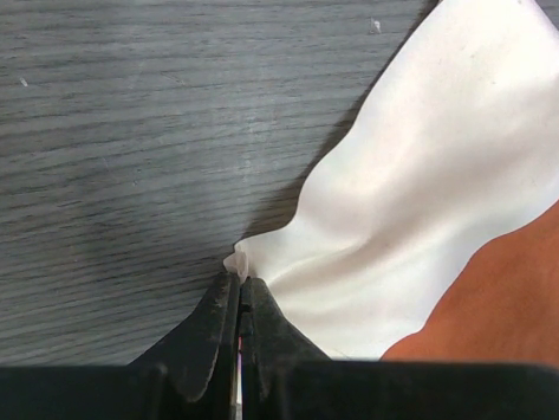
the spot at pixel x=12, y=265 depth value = 12.2 centimetres
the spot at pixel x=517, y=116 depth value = 17.7 centimetres
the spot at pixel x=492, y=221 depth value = 18.3 centimetres
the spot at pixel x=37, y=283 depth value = 12.6 centimetres
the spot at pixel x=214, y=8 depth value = 12.8 centimetres
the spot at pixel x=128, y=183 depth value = 13.0 centimetres
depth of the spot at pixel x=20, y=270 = 12.3 centimetres
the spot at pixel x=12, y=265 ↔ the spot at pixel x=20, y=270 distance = 0.2 centimetres
